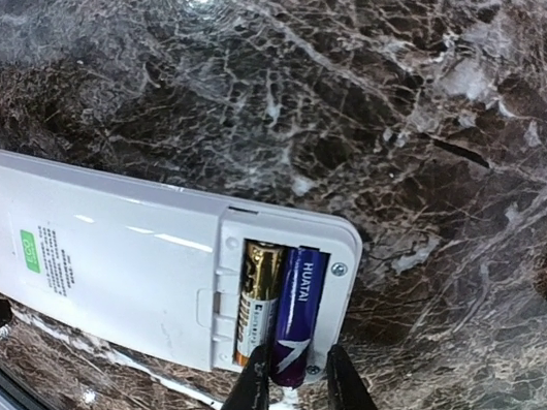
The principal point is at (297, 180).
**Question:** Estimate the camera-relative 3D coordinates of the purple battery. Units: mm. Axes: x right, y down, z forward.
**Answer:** (2, 20, 82)

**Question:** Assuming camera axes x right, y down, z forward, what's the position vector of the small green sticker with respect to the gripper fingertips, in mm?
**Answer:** (-86, -34, -4)

